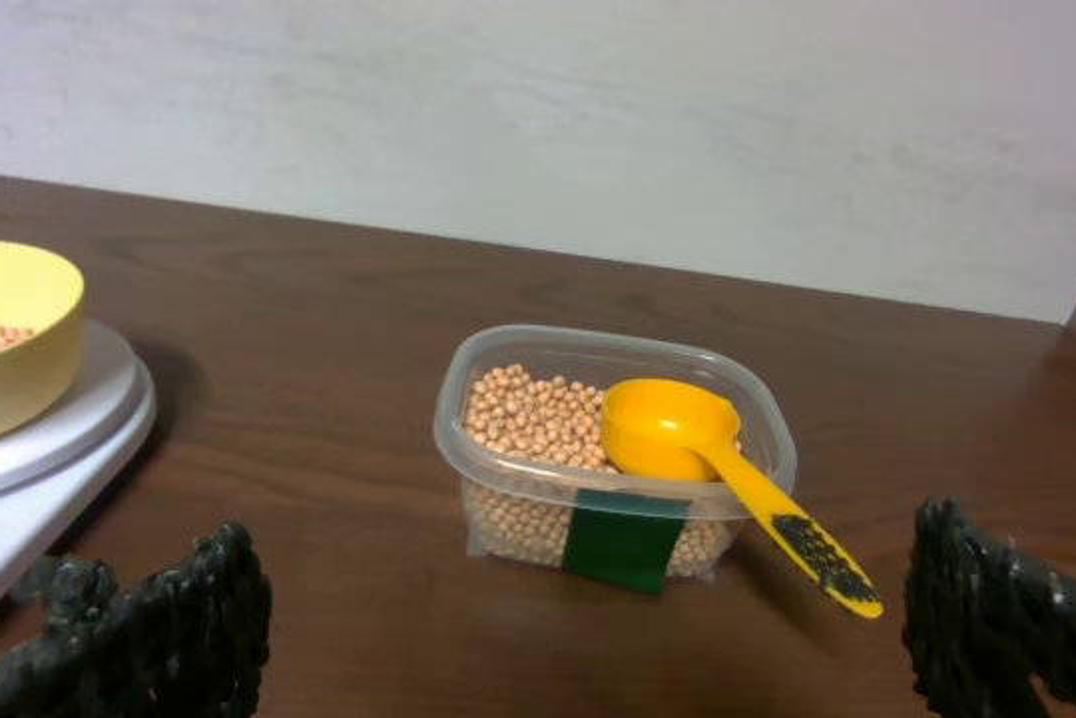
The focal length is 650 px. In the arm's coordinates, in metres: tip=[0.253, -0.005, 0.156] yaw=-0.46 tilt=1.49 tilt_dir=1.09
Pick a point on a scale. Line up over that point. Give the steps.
Scale: at (22, 479)
Spot straight below the gripper: below the image
Gap right in the image ≈ -0.209 m
Gap up in the image ≈ 0.136 m
Image right, in the arm's axes = (cos(yaw), sin(yaw)) = (cos(-0.46), sin(-0.46)) = (0.896, -0.444)
Image up, in the arm's axes = (-sin(yaw), cos(yaw)) = (0.444, 0.896)
Move = gap right * image right + gap up * image up = -0.209 * (0.896, -0.444) + 0.136 * (0.444, 0.896) = (-0.127, 0.215) m
Goal = tip + move = (0.253, -0.005) + (-0.127, 0.215) = (0.126, 0.210) m
Length of the move = sqrt((-0.127)^2 + 0.215^2) = 0.250 m
Lined up already (within 0.02 m)? 0.250 >= 0.02, so no
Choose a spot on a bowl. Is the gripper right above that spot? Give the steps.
Bowl: at (12, 286)
Spot straight below the gripper: below the image
Gap right in the image ≈ -0.261 m
Gap up in the image ≈ 0.219 m
Image right, in the arm's axes = (cos(yaw), sin(yaw)) = (cos(-0.46), sin(-0.46)) = (0.896, -0.444)
Image up, in the arm's axes = (-sin(yaw), cos(yaw)) = (0.444, 0.896)
Move = gap right * image right + gap up * image up = -0.261 * (0.896, -0.444) + 0.219 * (0.444, 0.896) = (-0.137, 0.312) m
Goal = tip + move = (0.253, -0.005) + (-0.137, 0.312) = (0.116, 0.307) m
Length of the move = sqrt((-0.137)^2 + 0.312^2) = 0.341 m
Lined up (within 0.02 m)? 0.341 >= 0.02, so no
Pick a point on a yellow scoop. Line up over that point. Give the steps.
Yellow scoop: at (672, 425)
Spot straight below the gripper: below the image
Gap right in the image ≈ 0.062 m
Gap up in the image ≈ 0.190 m
Image right, in the arm's axes = (cos(yaw), sin(yaw)) = (cos(-0.46), sin(-0.46)) = (0.896, -0.444)
Image up, in the arm's axes = (-sin(yaw), cos(yaw)) = (0.444, 0.896)
Move = gap right * image right + gap up * image up = 0.062 * (0.896, -0.444) + 0.190 * (0.444, 0.896) = (0.140, 0.143) m
Goal = tip + move = (0.253, -0.005) + (0.140, 0.143) = (0.393, 0.138) m
Length of the move = sqrt(0.140^2 + 0.143^2) = 0.200 m
Lined up already (within 0.02 m)? 0.200 >= 0.02, so no
